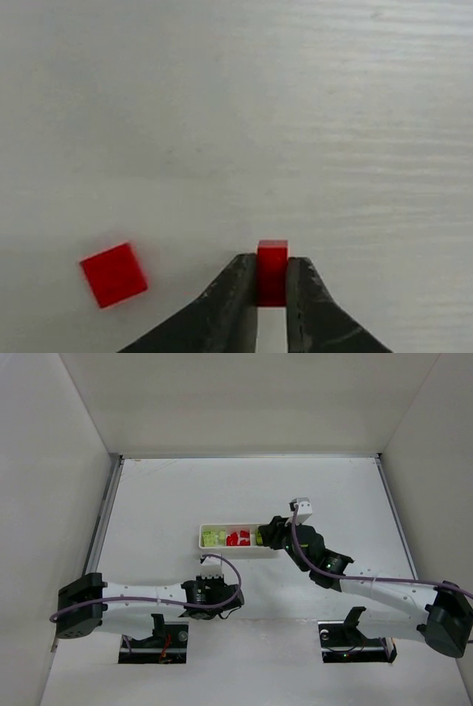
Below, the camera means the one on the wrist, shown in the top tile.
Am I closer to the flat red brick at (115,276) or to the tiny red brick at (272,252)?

tiny red brick

